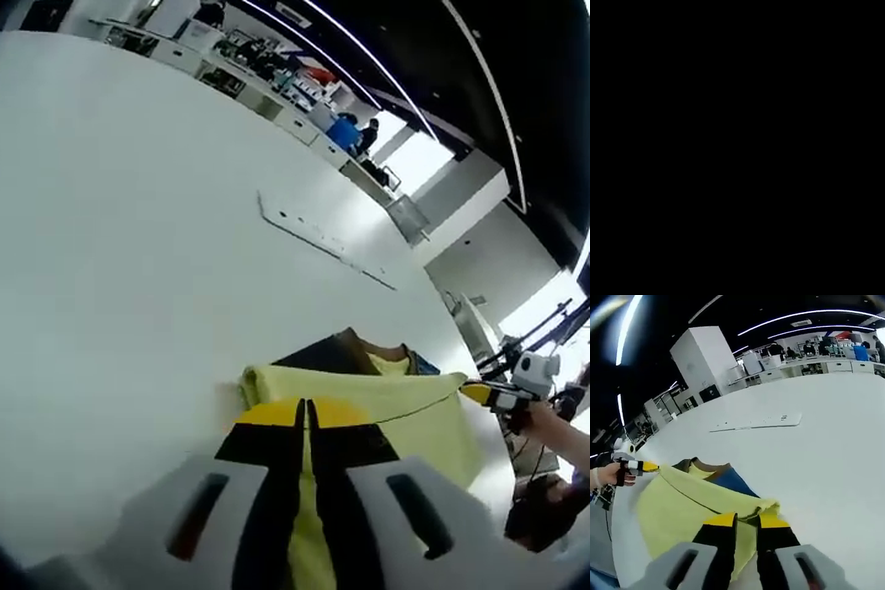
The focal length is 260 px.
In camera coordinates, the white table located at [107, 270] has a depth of 4.8 inches.
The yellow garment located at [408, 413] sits 8.0 inches from the camera.
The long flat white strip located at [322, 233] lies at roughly 14.3 inches from the camera.
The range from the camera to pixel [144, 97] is 10.5 inches.
